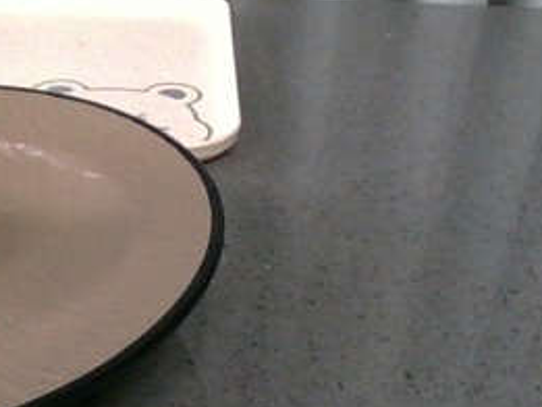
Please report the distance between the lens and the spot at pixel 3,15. Looks like 24.0 inches.
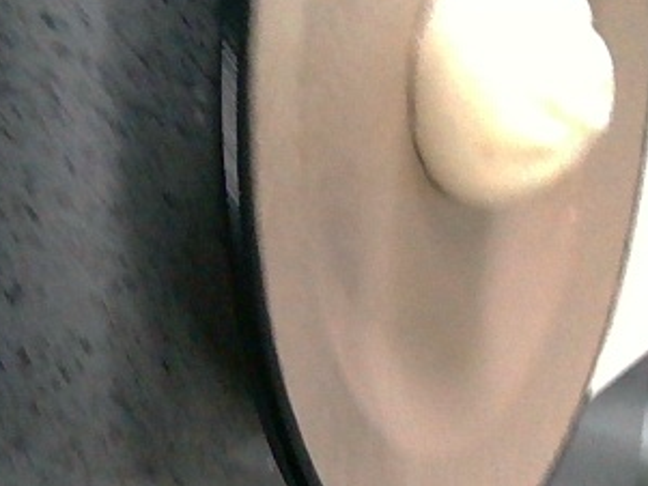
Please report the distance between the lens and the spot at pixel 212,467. Looks like 7.7 inches.
